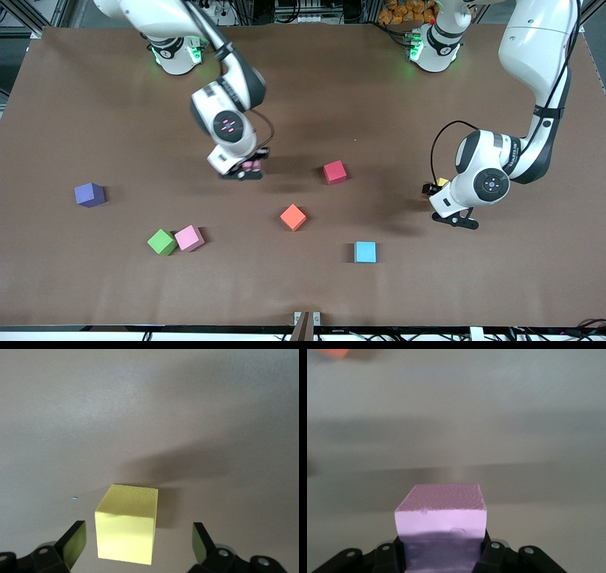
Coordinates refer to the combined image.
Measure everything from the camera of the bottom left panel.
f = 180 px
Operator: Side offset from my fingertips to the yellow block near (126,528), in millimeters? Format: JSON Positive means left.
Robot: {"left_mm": 14}
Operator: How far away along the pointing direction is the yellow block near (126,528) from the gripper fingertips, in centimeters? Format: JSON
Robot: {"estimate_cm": 1.5}
